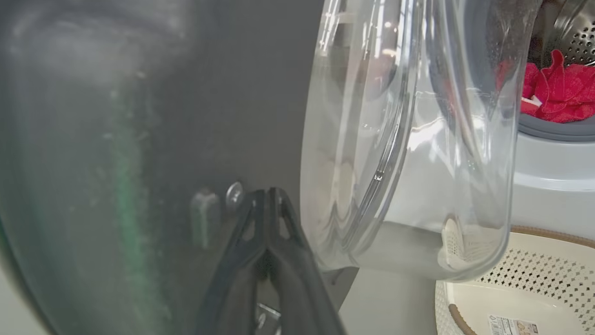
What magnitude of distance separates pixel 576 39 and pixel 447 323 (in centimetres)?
58.1

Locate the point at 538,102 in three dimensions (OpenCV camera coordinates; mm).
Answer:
(335, -91, 449)

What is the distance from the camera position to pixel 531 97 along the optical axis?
0.472 meters

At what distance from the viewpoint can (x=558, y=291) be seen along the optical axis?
21.61 inches

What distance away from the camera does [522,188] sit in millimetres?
494

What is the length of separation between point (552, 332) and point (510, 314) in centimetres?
5.9

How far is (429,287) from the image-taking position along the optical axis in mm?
572

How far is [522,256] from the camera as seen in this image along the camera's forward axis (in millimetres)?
543

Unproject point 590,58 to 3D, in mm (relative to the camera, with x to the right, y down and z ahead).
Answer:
(561, -208, 604)

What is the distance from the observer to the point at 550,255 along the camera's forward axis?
1.731 ft

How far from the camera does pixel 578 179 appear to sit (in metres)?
0.464

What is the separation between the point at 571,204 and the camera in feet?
1.592

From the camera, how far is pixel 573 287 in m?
0.533

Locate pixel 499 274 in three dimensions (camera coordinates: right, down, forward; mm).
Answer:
(341, 180, 567)
